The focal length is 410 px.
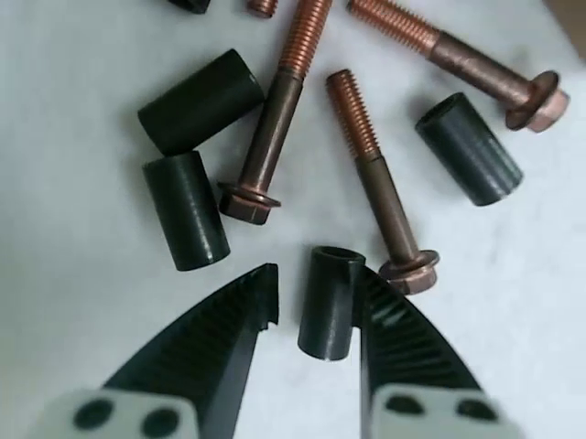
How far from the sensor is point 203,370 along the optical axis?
9.0cm

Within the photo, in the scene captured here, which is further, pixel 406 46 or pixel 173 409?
pixel 406 46

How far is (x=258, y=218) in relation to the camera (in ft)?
0.407

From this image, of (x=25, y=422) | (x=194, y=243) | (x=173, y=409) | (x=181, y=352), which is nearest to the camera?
(x=173, y=409)

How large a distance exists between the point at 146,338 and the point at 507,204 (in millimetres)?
134

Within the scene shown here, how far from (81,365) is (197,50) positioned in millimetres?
110

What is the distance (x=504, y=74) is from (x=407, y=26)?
0.034 m

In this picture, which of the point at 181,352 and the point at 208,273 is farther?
the point at 208,273

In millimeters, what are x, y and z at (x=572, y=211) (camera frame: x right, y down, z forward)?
(98, -3, 150)

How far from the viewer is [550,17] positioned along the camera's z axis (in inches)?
5.42

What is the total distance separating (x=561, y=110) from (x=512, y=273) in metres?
0.059

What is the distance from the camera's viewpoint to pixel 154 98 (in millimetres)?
128

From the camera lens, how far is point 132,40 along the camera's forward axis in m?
0.125

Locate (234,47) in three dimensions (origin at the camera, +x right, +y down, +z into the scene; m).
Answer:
(-0.021, -0.054, 0.129)

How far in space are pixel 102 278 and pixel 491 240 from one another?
135 mm

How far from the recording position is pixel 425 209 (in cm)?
14.4

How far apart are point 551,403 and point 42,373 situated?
0.619ft

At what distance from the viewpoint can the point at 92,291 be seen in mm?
136

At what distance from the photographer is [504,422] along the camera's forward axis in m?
0.072

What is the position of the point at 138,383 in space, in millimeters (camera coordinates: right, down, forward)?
(-33, 33, 84)

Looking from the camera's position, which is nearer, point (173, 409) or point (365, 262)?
point (173, 409)

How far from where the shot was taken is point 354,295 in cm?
13.2

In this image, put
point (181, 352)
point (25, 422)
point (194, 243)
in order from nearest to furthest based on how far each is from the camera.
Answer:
point (181, 352)
point (194, 243)
point (25, 422)
